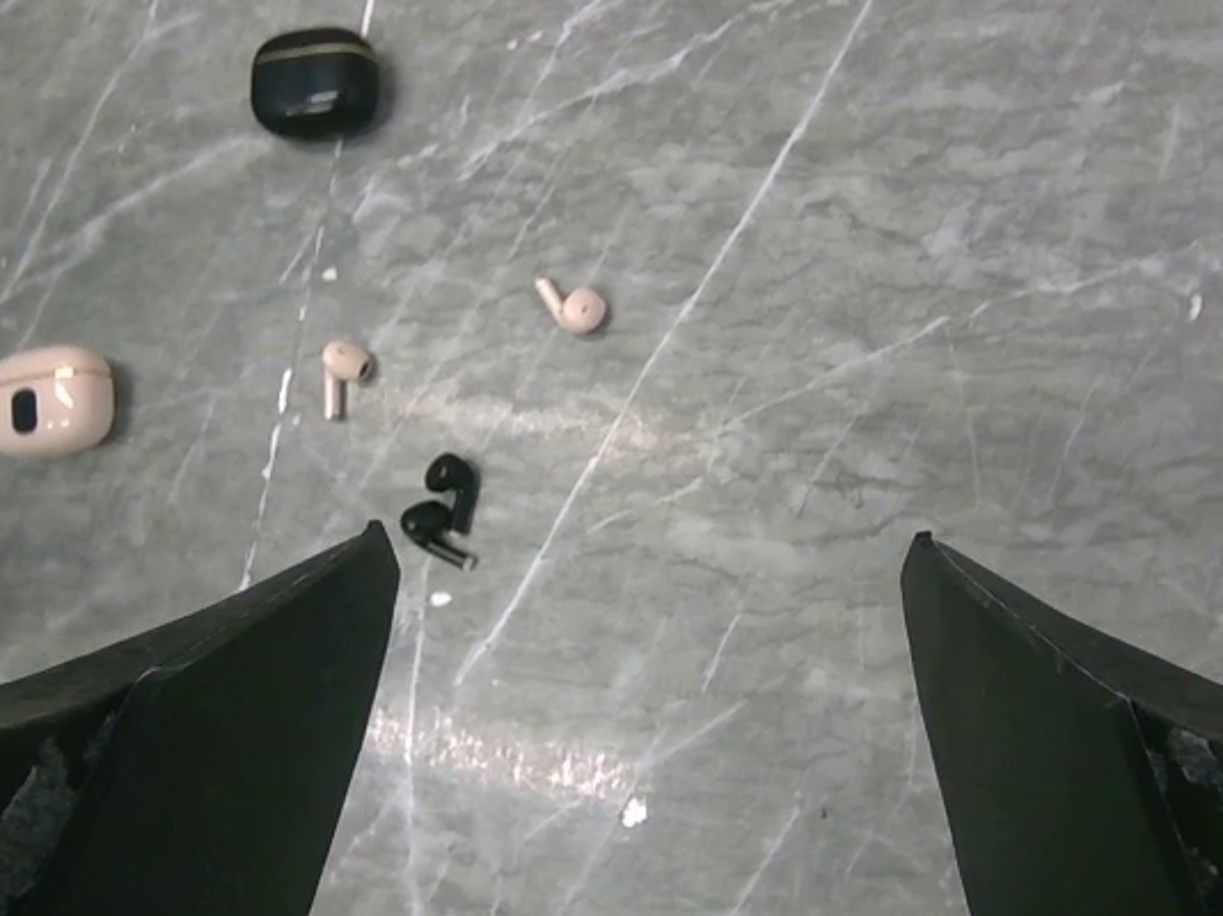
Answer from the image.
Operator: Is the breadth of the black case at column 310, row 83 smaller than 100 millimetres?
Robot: Yes.
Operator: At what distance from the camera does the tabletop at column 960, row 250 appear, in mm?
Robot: 326 millimetres.
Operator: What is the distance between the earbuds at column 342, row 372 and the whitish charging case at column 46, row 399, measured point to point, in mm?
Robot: 124 millimetres.
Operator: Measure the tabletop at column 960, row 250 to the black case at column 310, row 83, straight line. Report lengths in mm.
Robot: 263 millimetres.
